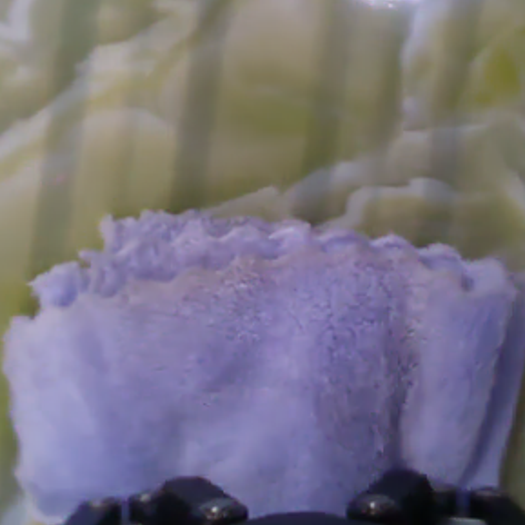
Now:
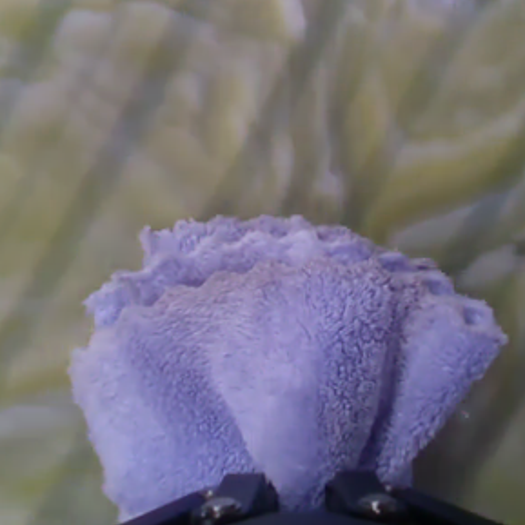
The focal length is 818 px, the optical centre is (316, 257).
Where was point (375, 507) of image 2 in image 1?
on the gripper
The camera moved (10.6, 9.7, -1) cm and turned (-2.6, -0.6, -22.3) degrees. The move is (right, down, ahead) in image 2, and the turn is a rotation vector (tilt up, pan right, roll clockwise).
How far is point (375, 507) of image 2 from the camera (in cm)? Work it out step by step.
Match in image 1: it moves with the camera, so can't triangulate
Depth by eye ≈ 13.1 cm
